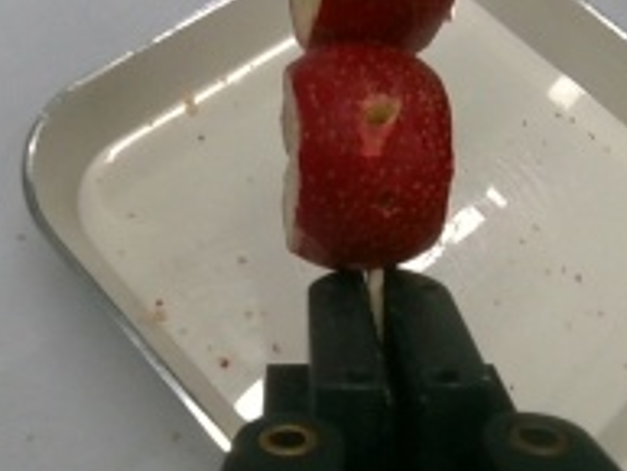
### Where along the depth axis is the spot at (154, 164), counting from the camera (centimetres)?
That's 17.8 centimetres.

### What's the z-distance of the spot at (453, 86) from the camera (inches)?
The spot at (453, 86) sits about 7.9 inches away.

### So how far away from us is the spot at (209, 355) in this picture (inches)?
Somewhere near 6.1 inches.

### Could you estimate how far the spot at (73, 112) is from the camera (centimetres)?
16.7 centimetres, roughly.

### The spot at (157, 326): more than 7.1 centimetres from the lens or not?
Yes

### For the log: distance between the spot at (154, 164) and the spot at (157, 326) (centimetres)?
Straight line: 4.4 centimetres.

